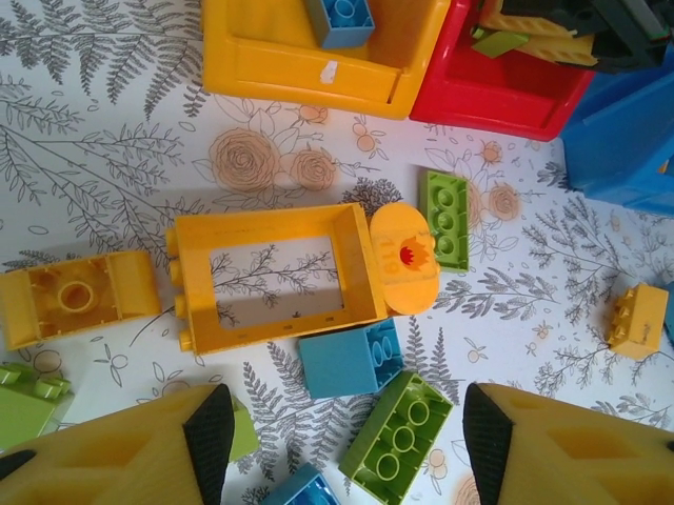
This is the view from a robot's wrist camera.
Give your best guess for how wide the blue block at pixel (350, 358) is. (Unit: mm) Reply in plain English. The blue block at pixel (350, 358) measures 33mm across.
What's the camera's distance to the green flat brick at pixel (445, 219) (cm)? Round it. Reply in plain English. The green flat brick at pixel (445, 219) is at a depth of 27cm.
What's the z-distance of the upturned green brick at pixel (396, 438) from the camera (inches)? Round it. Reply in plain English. The distance between the lens and the upturned green brick at pixel (396, 438) is 9in.
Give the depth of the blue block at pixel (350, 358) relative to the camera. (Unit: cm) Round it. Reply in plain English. The camera is separated from the blue block at pixel (350, 358) by 20cm.
